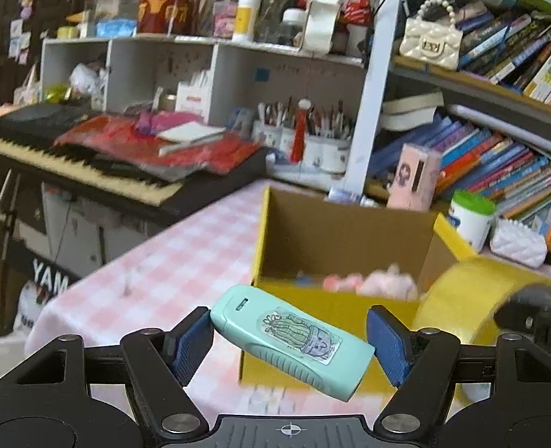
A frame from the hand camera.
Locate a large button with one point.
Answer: I can't spot any large button.
Point to the keyboard piano, then give the depth in centimetres.
Answer: x=91, y=163, 74.5 centimetres
Tell me how far into the scene pixel x=407, y=174 sits, measured from the camera.
Answer: 66.7 centimetres
